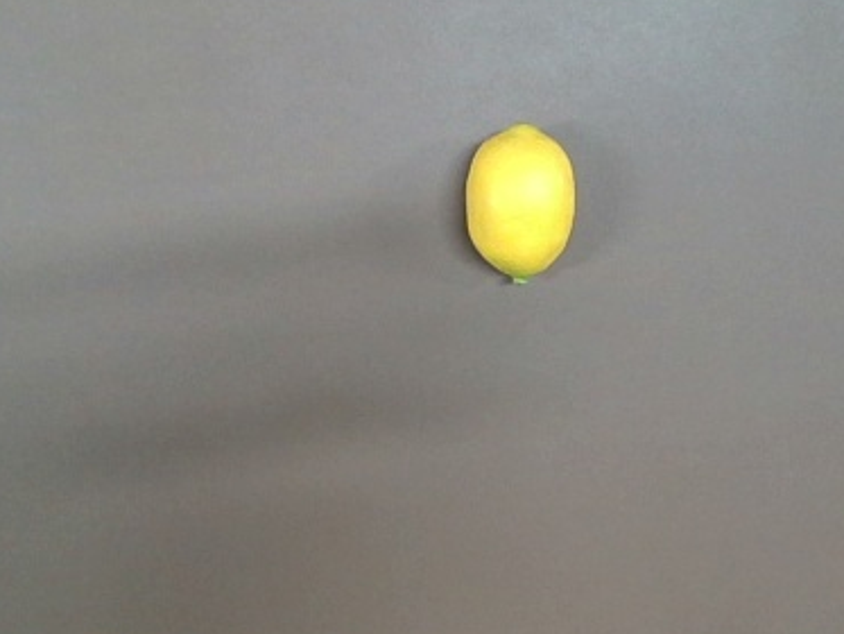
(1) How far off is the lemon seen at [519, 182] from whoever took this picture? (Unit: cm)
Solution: 49.2 centimetres.
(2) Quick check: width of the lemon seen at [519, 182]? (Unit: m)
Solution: 0.061 metres.
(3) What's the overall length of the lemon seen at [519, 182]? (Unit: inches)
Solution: 3.5 inches.
